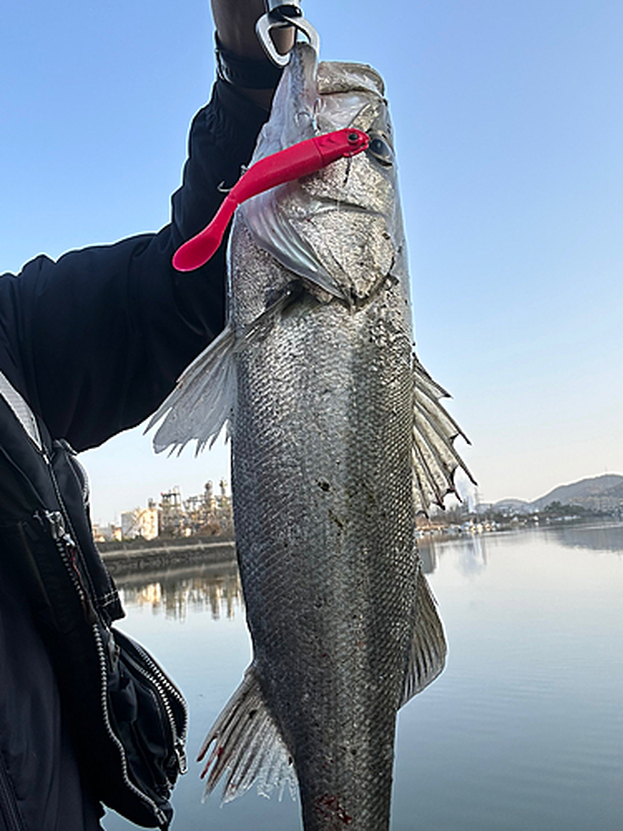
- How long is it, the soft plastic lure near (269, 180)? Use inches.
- I make the soft plastic lure near (269, 180) about 5.1 inches.
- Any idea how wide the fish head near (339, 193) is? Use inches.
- 4.1 inches wide.
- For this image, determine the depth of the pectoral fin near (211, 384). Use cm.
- About 50.3 centimeters.
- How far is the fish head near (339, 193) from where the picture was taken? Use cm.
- The depth is 52.4 centimeters.
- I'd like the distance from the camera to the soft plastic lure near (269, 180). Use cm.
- 47.0 centimeters or so.
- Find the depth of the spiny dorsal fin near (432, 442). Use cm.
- The spiny dorsal fin near (432, 442) sits about 56.0 centimeters away.
